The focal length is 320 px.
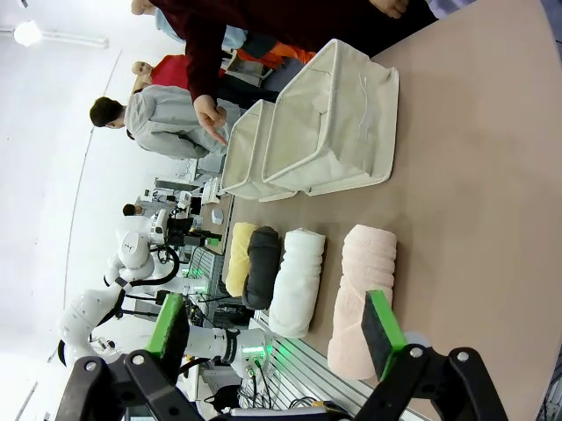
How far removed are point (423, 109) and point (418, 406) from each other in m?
0.433

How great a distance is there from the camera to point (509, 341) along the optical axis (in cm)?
26.1

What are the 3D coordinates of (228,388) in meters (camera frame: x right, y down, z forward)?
(-0.388, 1.260, 2.070)

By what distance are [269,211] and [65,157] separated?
15.720 ft

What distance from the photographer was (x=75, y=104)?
4229 millimetres

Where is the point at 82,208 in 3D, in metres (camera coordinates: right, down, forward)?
(-3.119, -0.120, 4.338)

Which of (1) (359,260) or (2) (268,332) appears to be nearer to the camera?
(1) (359,260)

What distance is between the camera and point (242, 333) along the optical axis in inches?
42.84

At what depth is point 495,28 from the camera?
0.318 m

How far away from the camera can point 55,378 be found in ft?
9.017

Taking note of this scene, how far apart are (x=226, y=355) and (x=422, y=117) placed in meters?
0.975

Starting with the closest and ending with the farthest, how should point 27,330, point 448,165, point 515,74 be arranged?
point 515,74, point 448,165, point 27,330

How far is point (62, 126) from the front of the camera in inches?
163.50

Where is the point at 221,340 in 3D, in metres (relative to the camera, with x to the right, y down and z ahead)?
(-0.208, 0.431, 1.032)

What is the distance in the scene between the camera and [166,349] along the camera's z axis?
4.10 inches

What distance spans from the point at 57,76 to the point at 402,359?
5.957 m

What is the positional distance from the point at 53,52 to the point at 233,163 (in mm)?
5480

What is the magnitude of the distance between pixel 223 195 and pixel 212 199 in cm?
26.5

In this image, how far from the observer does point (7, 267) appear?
12.015 feet

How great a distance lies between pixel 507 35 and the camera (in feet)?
0.991

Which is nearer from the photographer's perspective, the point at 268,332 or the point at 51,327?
the point at 268,332

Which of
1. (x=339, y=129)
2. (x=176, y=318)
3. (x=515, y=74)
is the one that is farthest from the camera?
(x=339, y=129)

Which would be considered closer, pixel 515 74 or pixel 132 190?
pixel 515 74
